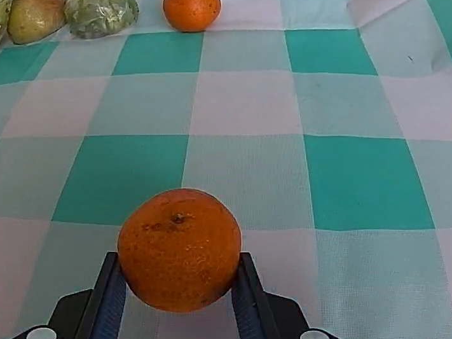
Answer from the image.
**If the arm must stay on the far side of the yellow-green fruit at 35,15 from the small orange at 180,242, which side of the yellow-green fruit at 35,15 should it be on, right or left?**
left

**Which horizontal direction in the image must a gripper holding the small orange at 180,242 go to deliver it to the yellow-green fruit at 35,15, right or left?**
left

